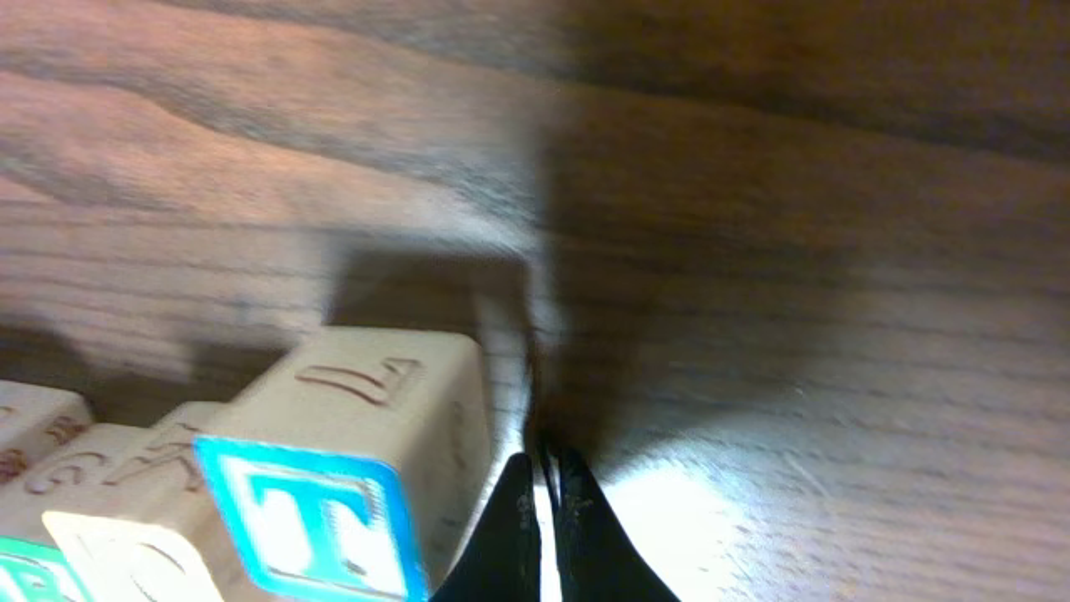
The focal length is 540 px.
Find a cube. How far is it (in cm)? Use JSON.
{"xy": [343, 452], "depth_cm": 6.8}
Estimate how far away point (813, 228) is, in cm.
6.9
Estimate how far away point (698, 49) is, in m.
0.064
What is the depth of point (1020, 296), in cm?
6.7
